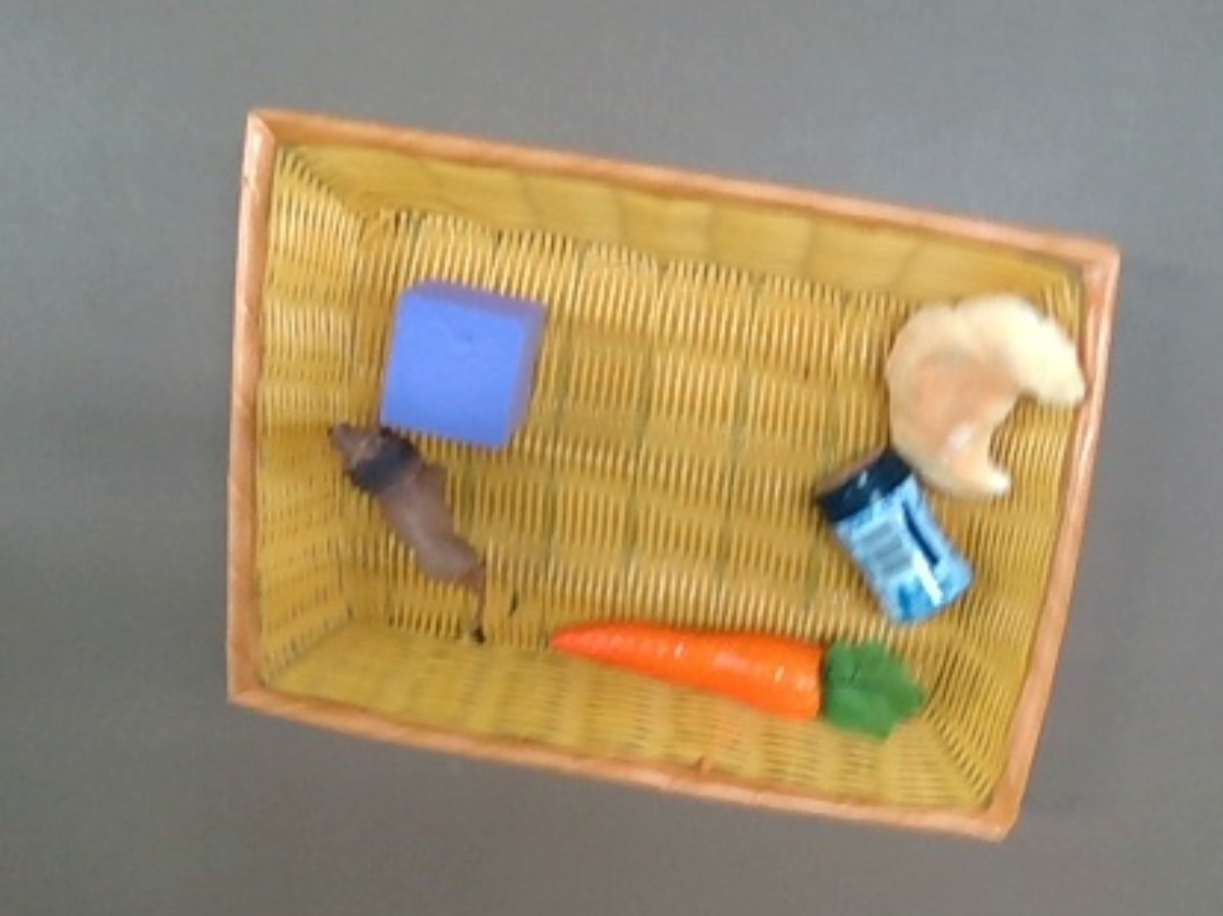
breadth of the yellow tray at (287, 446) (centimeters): 39
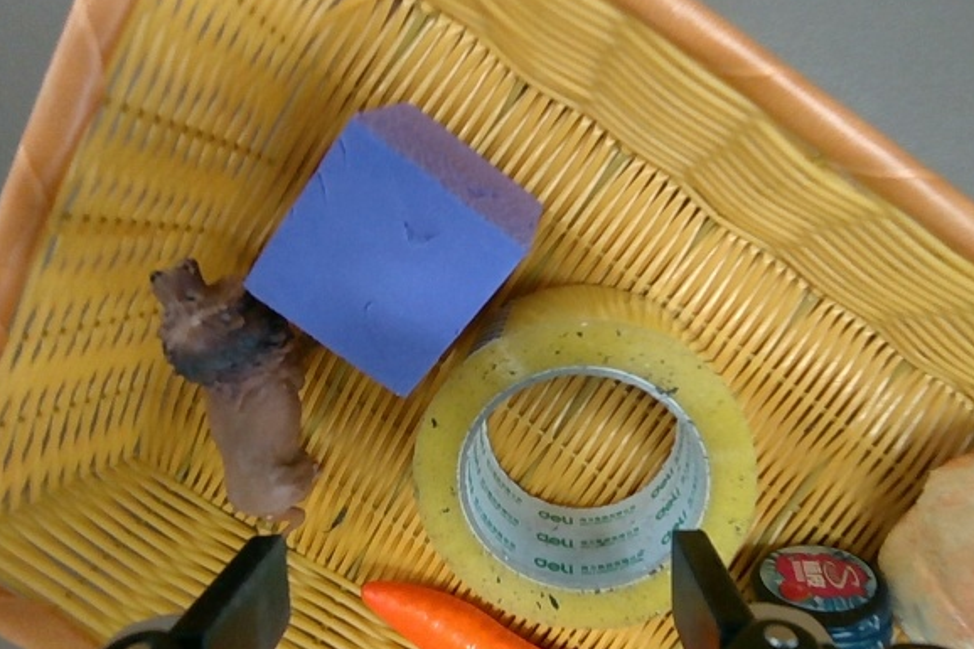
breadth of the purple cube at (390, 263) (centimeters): 6
